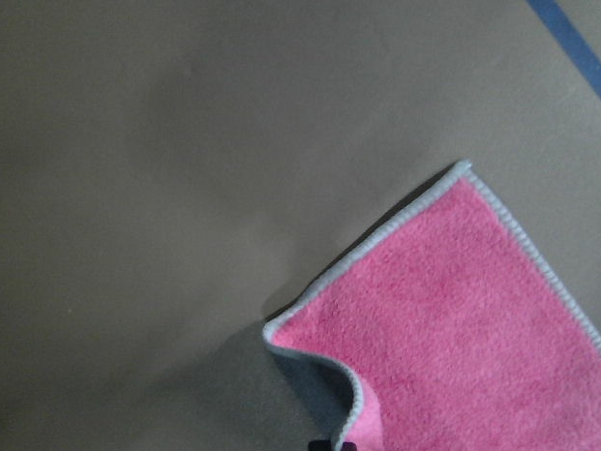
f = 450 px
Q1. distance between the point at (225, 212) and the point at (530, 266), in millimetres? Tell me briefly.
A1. I get 152mm.

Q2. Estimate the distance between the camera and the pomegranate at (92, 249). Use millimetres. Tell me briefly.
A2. The camera can't see the pomegranate from here.

